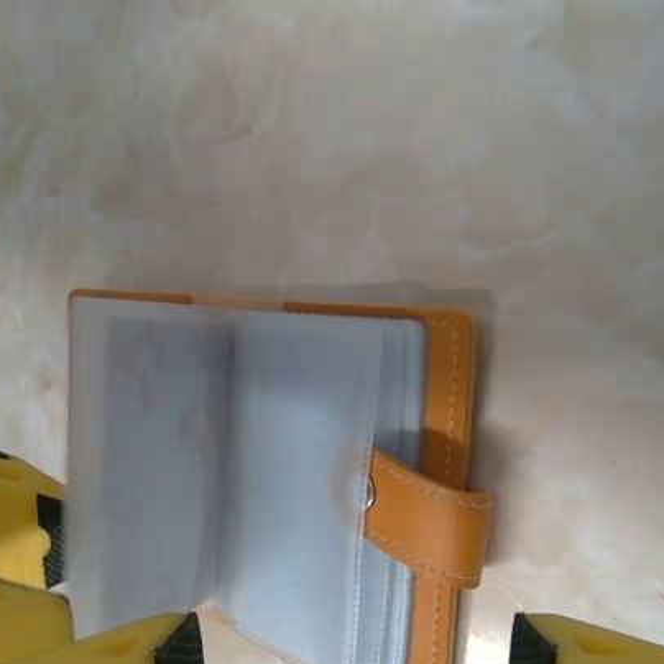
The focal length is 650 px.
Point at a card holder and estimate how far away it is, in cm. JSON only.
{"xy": [263, 477], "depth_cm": 17.2}
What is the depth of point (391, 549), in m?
0.15
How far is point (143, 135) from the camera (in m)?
0.22
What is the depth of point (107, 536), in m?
0.15
